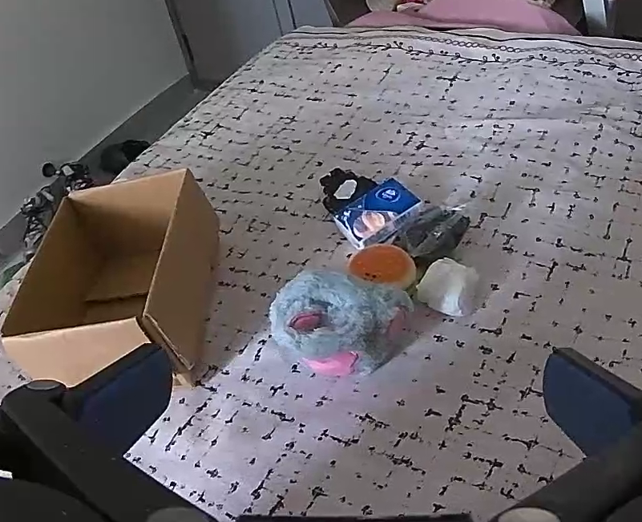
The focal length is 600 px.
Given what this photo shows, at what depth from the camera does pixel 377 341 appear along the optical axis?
0.425 meters

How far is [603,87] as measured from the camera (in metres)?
0.653

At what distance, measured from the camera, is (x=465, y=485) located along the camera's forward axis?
0.363 metres

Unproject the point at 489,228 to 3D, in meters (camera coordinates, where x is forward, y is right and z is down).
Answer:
(0.529, 0.153, -0.028)

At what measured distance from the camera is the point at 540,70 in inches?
27.98

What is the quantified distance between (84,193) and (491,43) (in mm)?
590

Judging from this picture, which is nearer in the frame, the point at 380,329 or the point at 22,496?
the point at 22,496

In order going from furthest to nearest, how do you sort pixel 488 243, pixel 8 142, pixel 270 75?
pixel 8 142
pixel 270 75
pixel 488 243

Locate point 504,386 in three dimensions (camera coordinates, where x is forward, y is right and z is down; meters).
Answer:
(0.413, 0.131, 0.092)

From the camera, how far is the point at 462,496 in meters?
0.358

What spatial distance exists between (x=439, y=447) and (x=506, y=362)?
8.4cm

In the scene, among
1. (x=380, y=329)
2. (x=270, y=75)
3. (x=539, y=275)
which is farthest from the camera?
(x=270, y=75)

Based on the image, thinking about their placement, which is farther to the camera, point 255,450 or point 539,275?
point 539,275

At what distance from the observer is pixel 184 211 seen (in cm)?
53.7

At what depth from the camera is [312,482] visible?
393mm

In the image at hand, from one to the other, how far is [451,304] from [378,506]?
168mm

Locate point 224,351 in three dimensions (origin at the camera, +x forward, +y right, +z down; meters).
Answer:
(0.521, -0.086, 0.081)

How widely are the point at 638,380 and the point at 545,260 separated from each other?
14.1 centimetres

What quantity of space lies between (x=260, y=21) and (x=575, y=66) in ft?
4.036

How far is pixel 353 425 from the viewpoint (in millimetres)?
419

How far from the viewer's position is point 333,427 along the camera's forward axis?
423mm

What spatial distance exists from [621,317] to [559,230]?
0.110m

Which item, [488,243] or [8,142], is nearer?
[488,243]
